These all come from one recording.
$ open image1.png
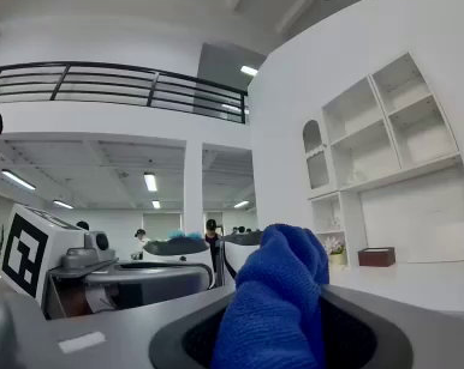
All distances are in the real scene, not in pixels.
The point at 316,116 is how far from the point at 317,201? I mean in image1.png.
0.67 m.

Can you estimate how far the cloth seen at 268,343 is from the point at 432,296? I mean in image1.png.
0.72 m.

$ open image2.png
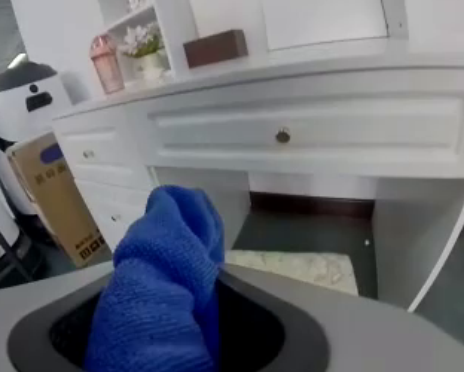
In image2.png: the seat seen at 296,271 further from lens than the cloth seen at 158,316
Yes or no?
Yes.

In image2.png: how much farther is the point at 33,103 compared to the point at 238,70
0.56 m.

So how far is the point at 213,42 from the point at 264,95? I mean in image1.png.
2.46 m.

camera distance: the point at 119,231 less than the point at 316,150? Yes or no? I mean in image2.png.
No.

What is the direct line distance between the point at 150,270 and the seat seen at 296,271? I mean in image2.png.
0.38 m.

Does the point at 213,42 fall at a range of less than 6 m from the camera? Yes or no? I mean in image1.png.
Yes.

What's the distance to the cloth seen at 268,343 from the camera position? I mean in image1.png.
0.05 m.

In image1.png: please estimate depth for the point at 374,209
0.96 m.

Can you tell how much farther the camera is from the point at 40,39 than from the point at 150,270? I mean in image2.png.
0.99 m.

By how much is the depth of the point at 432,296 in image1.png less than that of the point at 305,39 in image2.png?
0.41 m.

